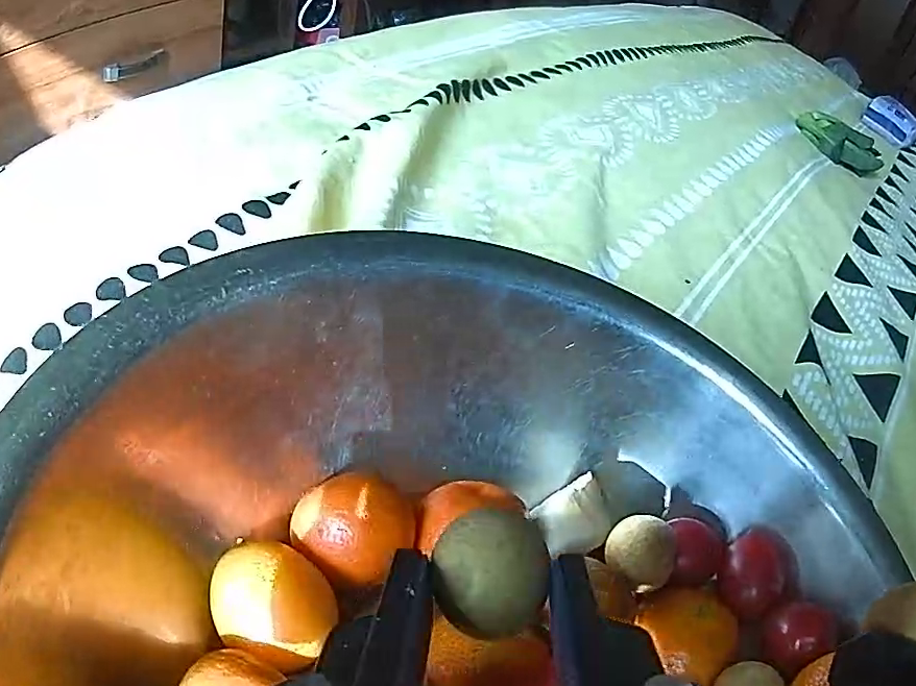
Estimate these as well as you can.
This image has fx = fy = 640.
the small brown-green round fruit @ column 489, row 563 is the destination; in depth from the camera, the large metal bowl @ column 264, row 370 goes closer
Since the small brown-green round fruit @ column 489, row 563 won't move, the large metal bowl @ column 264, row 370 must go to the right in the image to meet it.
Vertical direction in the photo, the small brown-green round fruit @ column 489, row 563 to the large metal bowl @ column 264, row 370: up.
